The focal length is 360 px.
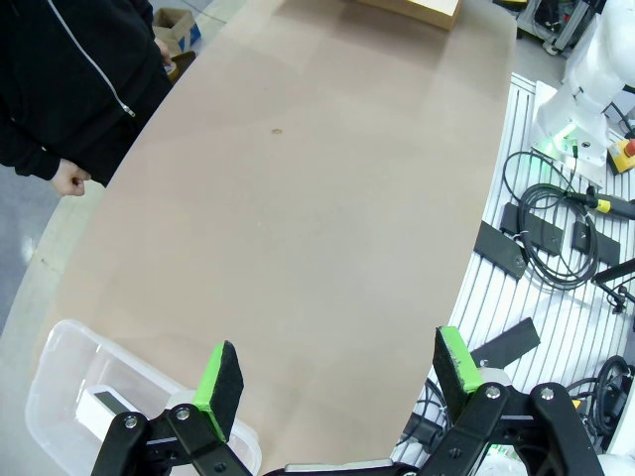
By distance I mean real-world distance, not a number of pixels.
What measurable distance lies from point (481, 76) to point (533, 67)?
166.6 centimetres

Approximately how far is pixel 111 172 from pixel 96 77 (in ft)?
0.91

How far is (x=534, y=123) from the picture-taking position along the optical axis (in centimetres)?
72.5

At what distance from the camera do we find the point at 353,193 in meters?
0.54

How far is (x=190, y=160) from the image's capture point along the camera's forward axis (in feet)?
1.84

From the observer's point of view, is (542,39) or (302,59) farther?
(542,39)

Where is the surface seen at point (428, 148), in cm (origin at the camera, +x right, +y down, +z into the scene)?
(18.2, -15.3, 55.5)

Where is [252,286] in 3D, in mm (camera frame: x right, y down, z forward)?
(-91, 63, 501)

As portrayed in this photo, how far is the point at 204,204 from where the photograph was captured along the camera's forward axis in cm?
53.8

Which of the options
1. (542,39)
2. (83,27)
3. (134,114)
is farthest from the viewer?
(542,39)

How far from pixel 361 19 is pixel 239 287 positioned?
1.916 feet

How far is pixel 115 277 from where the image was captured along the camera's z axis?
0.51 meters

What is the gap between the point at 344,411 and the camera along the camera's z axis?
1.474ft

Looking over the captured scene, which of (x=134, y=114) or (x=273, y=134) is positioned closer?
(x=273, y=134)

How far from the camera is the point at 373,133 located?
56.4 cm

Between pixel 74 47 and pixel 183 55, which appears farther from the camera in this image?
pixel 183 55

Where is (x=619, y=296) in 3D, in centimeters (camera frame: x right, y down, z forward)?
(62.6, 11.3, 54.6)

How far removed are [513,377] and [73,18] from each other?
103.5cm

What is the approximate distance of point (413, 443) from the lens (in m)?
0.53

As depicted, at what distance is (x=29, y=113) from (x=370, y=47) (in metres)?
0.67

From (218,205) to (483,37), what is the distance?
650 millimetres

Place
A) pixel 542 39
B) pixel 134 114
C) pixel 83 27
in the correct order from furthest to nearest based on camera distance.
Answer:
pixel 542 39 > pixel 134 114 > pixel 83 27

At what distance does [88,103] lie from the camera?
1.814ft
